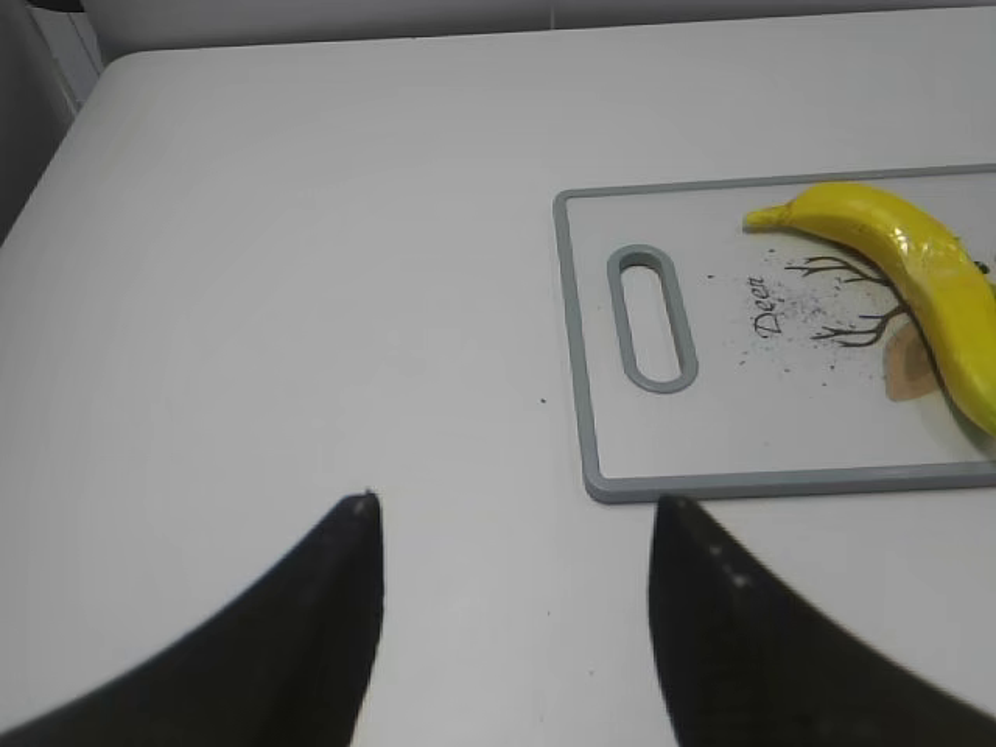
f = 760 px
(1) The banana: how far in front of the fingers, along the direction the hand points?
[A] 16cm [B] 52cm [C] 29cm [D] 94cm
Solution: C
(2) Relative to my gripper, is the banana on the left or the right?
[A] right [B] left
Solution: A
